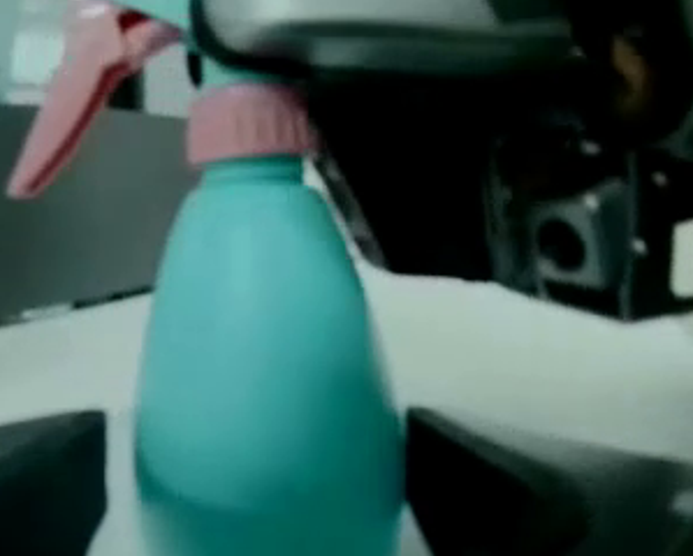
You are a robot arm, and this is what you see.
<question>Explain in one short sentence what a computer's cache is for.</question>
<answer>A cache keeps frequently used data close at hand so it can be reached faster.</answer>
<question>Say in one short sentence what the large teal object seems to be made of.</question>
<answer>It seems to be made of smooth plastic.</answer>
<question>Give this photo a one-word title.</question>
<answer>Sprayer</answer>
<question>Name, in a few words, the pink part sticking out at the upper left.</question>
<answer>A spray bottle's trigger</answer>
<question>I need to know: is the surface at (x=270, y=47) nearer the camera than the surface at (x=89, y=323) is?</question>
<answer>yes</answer>
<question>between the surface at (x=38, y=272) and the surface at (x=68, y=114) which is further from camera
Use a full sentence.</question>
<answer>Looking at the surface at (x=38, y=272) and the surface at (x=68, y=114), the one further back is the surface at (x=38, y=272).</answer>
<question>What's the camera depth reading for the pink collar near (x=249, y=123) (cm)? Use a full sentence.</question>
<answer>The pink collar near (x=249, y=123) is at a depth of 7.9 centimetres.</answer>
